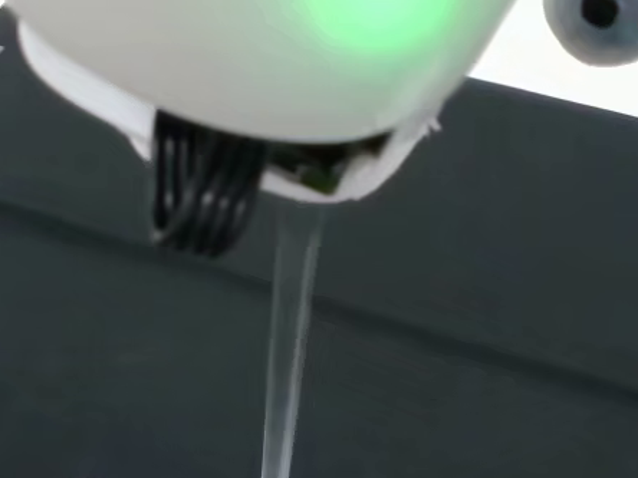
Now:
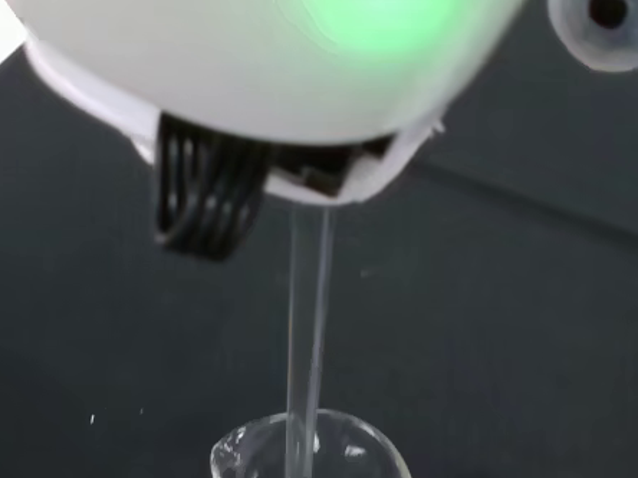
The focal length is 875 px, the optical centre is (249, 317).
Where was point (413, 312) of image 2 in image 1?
[164, 392]
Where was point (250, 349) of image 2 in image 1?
[15, 438]
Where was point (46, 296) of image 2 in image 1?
out of view
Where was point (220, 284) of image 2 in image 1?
out of view
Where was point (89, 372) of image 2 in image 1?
out of view
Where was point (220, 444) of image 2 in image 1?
out of view
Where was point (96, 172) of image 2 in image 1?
out of view
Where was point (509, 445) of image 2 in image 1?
out of view
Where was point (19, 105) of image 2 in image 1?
out of view
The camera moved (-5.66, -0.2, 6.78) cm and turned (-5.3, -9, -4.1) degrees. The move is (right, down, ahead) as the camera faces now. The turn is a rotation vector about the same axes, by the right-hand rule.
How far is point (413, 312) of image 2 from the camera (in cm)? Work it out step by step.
In image 1: (164, 392)
Lens distortion: small
Corrected for the turn = (164, 392) rotated by (5.3, 9, 4.1) degrees = (300, 309)
Parallax in x = 300 − 413 = -113 px
Pixels from centre = 300 − 249 = 51 px
Depth = (focal length × move right − pixels from centre × move ahead) ÷ parallax = (875 × (-5.66) − 51 × 6.78) ÷ (-113) = (-4952.5 − 345.78) ÷ (-113) = -5298.28 ÷ (-113) = 46.9 cm
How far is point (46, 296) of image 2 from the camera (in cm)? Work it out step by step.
In image 1: out of view, so can't triangulate
Depth ≈ 48.1 cm
